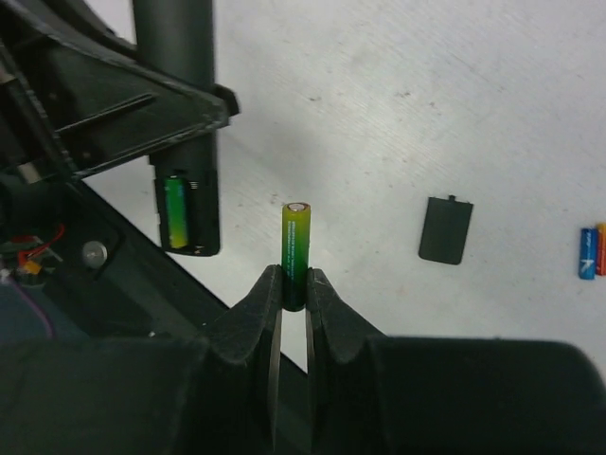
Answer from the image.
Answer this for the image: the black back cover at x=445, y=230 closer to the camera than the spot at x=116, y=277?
Yes.
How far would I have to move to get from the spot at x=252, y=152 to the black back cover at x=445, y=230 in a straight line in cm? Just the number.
19.4
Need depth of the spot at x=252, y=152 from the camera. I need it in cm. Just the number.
36.3
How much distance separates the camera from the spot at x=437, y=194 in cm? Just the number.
33.2
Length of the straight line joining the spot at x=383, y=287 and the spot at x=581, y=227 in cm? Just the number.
17.3
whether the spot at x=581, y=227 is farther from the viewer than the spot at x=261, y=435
Yes.
